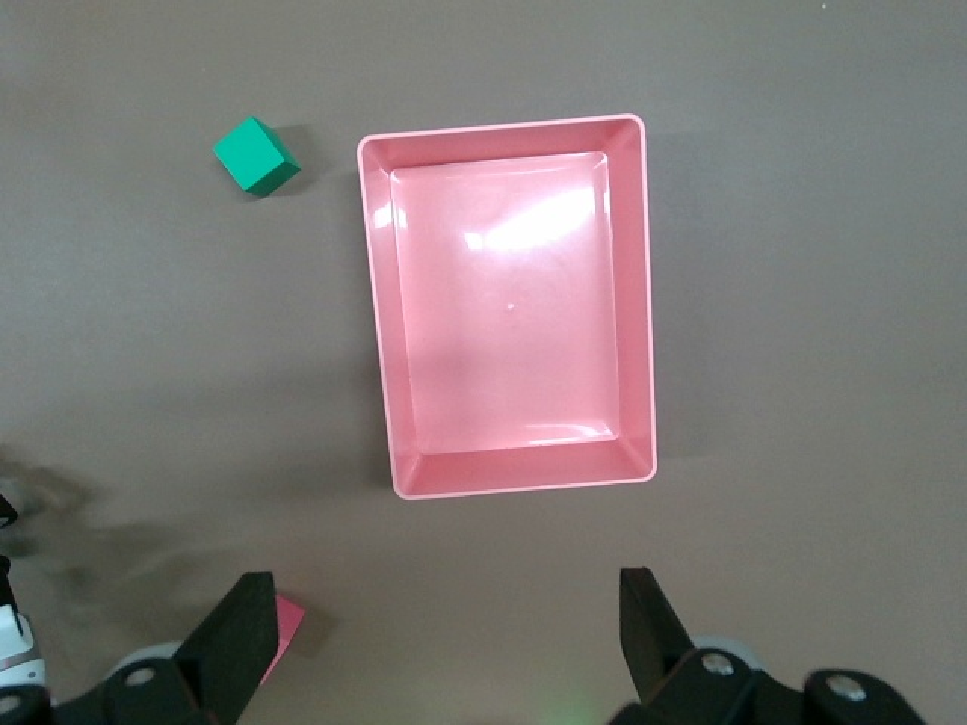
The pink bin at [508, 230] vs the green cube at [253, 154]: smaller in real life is the green cube.
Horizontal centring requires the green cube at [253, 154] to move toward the right.
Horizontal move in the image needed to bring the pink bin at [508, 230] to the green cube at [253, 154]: left.
